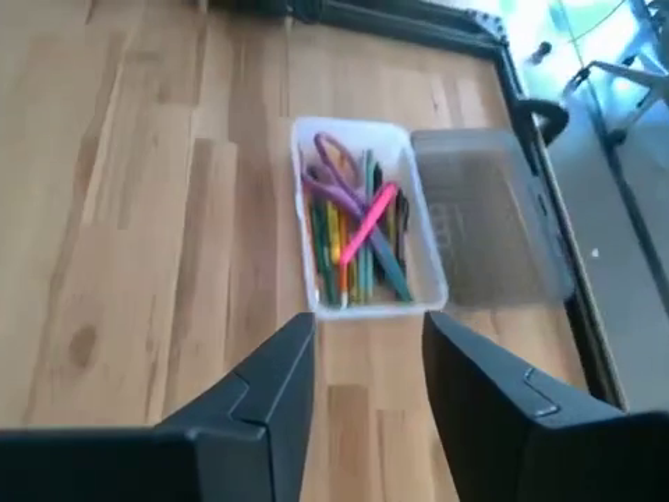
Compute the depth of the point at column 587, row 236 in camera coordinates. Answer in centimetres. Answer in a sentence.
Seen from the camera, the point at column 587, row 236 lies at a depth of 179.0 cm.
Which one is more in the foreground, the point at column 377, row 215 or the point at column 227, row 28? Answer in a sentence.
Between the point at column 377, row 215 and the point at column 227, row 28, the one closer to the camera is the point at column 377, row 215.
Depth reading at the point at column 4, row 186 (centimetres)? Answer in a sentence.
The point at column 4, row 186 sits 38.3 cm from the camera.
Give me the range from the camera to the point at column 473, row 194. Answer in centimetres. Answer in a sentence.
The camera sees the point at column 473, row 194 at a depth of 53.0 cm.
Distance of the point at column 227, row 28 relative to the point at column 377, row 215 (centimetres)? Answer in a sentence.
The point at column 377, row 215 and the point at column 227, row 28 sit about 30.7 cm from each other.
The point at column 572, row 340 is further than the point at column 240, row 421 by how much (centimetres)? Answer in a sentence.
The depth of the point at column 572, row 340 minus the depth of the point at column 240, row 421 comes out to 42.2 cm.
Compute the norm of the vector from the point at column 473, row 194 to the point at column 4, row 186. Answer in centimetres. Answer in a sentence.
The Euclidean distance from the point at column 473, row 194 to the point at column 4, row 186 measures 47.3 cm.
